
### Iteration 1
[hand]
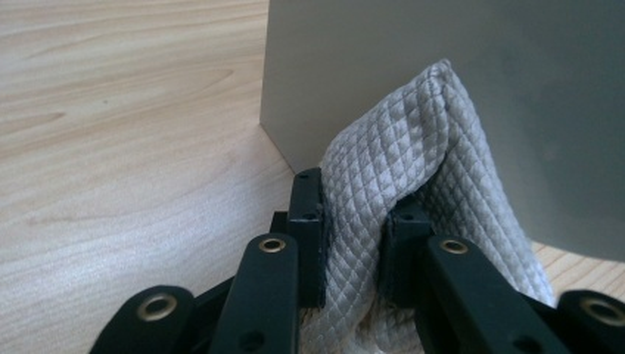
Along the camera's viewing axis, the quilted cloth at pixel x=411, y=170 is 8.1 centimetres out.
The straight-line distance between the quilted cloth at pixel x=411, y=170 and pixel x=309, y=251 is 3.3 centimetres.
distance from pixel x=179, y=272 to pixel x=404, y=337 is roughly 10.7 centimetres
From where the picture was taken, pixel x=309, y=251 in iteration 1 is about 7.8 centimetres away.
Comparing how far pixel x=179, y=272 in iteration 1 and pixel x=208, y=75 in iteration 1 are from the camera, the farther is pixel x=208, y=75 in iteration 1.

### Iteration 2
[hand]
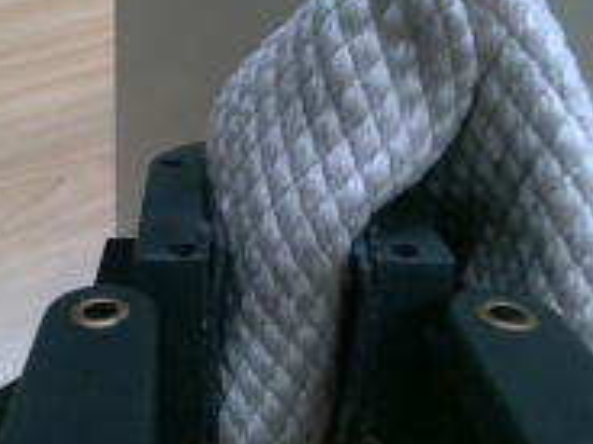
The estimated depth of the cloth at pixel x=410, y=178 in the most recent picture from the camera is 8.6 centimetres.
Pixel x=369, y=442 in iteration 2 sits 8.7 centimetres from the camera.
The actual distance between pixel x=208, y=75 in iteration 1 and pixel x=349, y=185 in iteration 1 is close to 15.9 centimetres.
